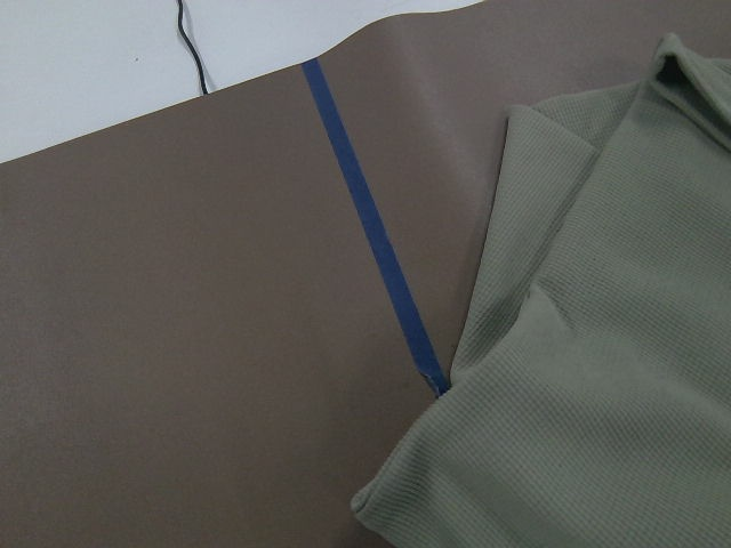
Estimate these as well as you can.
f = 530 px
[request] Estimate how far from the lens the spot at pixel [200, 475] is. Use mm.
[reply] about 240 millimeters
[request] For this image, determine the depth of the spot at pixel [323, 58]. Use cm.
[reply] about 31.7 centimeters
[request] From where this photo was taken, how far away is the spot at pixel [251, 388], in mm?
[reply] about 251 millimeters
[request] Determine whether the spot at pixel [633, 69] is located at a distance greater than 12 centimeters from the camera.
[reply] yes
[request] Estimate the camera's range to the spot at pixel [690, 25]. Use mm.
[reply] about 302 millimeters
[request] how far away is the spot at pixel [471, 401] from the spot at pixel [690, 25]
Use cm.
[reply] about 25.6 centimeters
